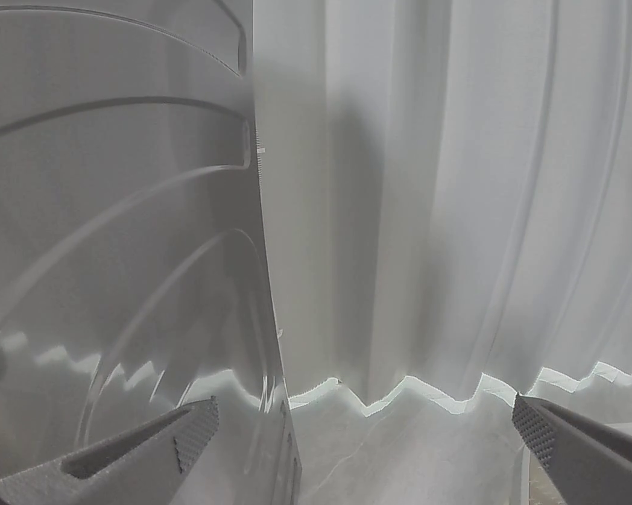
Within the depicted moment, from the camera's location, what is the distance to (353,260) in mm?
578

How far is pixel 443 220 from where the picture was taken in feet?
1.885

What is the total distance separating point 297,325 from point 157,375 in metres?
0.512

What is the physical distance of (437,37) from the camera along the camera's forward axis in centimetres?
42.0

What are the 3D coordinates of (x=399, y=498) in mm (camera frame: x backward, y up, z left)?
(-511, -490, -150)

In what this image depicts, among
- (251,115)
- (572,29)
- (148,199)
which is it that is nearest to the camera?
(148,199)

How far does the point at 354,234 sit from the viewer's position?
555mm

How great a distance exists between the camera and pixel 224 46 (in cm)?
21.4

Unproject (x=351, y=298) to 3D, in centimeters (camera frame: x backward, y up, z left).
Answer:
(-62.0, -9.3, -6.9)

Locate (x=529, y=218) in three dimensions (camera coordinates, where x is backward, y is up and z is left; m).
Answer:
(-0.547, 0.069, -0.433)

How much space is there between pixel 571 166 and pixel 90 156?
2.193 ft

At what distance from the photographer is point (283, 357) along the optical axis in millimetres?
672

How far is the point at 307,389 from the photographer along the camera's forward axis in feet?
2.462

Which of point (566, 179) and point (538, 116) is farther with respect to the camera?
point (566, 179)

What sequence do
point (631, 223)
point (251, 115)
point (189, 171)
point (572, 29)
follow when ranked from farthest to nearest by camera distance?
point (631, 223), point (572, 29), point (251, 115), point (189, 171)

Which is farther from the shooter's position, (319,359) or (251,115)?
(319,359)

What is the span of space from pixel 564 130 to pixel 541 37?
0.189 meters

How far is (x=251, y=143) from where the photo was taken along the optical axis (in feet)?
0.981

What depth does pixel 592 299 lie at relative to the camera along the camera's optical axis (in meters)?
0.581

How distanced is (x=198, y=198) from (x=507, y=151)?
0.479 m

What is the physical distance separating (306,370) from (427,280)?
1.151 feet

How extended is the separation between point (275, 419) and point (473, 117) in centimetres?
56.5

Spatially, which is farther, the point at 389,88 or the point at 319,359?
the point at 319,359
